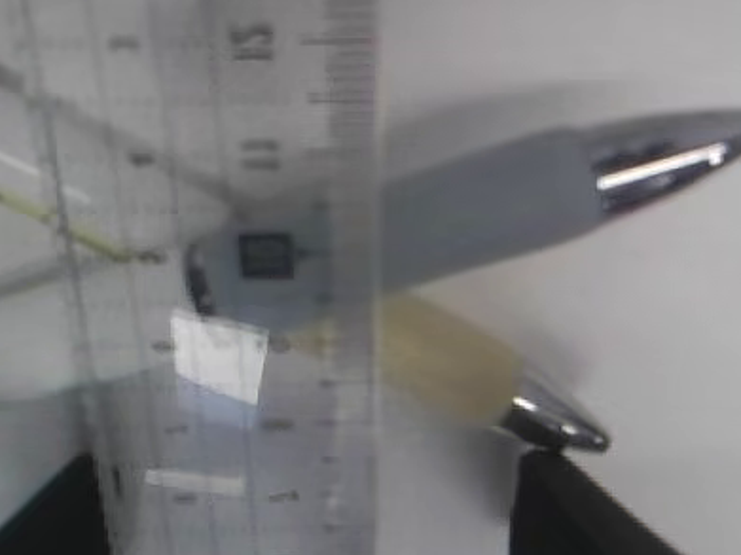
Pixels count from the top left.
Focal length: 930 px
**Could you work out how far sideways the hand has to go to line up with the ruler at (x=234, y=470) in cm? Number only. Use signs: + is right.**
-0.9

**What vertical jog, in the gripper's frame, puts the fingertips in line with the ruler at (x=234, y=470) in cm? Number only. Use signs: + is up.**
+1.6

